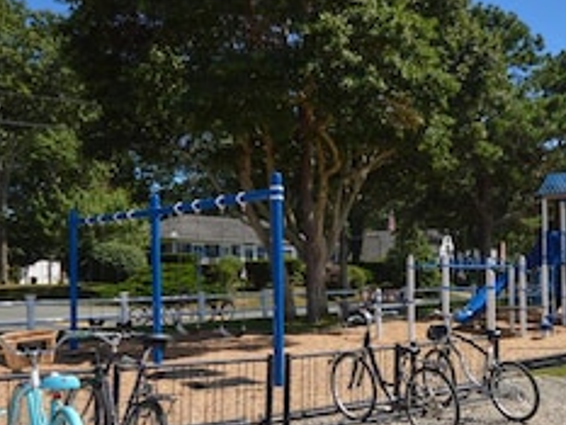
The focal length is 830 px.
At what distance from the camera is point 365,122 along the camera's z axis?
16907 millimetres

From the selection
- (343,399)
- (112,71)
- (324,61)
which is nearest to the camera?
(343,399)

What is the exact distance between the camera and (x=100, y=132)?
66.2 ft

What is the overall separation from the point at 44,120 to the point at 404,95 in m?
30.9

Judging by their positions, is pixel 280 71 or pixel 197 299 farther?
pixel 197 299

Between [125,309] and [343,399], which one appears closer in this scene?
[343,399]

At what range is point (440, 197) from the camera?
95.8 ft

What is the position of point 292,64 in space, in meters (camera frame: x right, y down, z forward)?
(0.27, -2.85, 16.62)

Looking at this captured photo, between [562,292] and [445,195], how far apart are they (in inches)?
380

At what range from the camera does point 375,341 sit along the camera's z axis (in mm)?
16225

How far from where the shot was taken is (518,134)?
24.5 metres

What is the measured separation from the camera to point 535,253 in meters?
21.2

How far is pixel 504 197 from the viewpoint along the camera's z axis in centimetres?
2768

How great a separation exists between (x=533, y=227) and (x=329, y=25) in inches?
752

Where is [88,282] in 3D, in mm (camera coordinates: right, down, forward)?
(-9227, 3553, 43191)

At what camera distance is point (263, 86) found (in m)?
16.4

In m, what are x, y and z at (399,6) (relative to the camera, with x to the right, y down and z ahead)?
(2.53, -4.37, 17.85)

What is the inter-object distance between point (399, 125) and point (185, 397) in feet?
28.6

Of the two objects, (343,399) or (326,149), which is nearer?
(343,399)

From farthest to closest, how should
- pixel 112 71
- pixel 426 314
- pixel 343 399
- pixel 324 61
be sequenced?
1. pixel 426 314
2. pixel 112 71
3. pixel 324 61
4. pixel 343 399

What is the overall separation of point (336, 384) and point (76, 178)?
39569 millimetres

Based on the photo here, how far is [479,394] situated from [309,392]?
99.1 inches

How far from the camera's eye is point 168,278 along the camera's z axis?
3547 cm
